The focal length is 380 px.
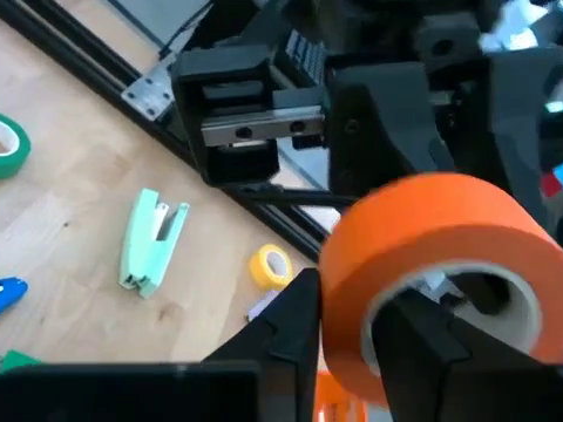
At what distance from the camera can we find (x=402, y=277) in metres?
0.082

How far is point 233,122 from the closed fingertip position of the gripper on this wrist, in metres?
0.072

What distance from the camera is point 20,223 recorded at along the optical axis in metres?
0.359

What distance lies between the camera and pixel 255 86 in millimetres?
143

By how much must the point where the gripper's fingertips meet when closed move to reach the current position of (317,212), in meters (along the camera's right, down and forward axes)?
(0.052, -0.017, 0.619)

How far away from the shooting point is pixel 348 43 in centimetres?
14.4

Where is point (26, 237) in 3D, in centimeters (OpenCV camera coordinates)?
(-23.0, 2.4, 35.7)

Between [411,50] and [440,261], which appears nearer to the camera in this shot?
[440,261]

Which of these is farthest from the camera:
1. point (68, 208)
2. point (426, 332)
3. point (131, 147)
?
point (131, 147)

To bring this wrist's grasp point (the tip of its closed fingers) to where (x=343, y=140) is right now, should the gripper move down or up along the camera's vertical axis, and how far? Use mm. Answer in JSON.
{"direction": "up", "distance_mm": 45}

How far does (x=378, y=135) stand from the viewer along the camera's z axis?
12.2cm

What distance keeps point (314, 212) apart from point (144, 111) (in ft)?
1.129

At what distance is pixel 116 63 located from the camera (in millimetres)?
541

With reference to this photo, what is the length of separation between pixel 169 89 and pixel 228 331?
361 mm

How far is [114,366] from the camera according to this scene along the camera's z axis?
3.7cm

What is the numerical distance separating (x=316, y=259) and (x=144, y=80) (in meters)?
0.380

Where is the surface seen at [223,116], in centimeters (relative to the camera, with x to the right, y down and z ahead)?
(-2.2, -3.5, 14.5)

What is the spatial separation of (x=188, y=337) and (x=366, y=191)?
32.4 centimetres

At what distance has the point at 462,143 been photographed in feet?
0.458

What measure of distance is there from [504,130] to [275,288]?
435 millimetres

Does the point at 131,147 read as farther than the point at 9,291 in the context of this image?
Yes

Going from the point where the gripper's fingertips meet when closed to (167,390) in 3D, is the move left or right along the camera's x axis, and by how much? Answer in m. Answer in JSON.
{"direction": "left", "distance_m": 0.028}

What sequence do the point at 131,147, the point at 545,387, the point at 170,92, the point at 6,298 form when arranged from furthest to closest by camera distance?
the point at 170,92 → the point at 131,147 → the point at 6,298 → the point at 545,387

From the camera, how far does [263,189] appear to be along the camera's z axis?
1.935 ft

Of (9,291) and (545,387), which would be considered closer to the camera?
(545,387)

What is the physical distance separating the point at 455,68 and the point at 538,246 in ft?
0.289

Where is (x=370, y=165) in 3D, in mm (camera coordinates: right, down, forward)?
(34, -17, 144)
